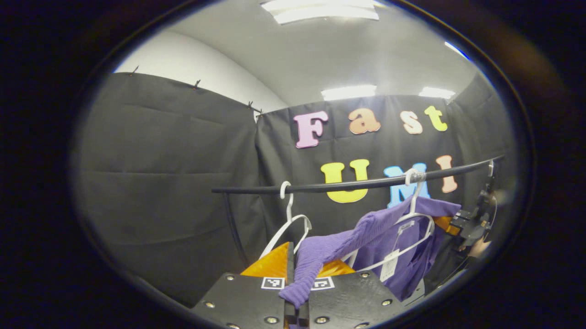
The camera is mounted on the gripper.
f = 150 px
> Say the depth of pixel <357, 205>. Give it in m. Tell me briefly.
Around 0.893 m.
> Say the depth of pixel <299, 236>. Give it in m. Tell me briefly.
Around 0.977 m.
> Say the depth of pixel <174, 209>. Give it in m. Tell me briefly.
Around 0.560 m.
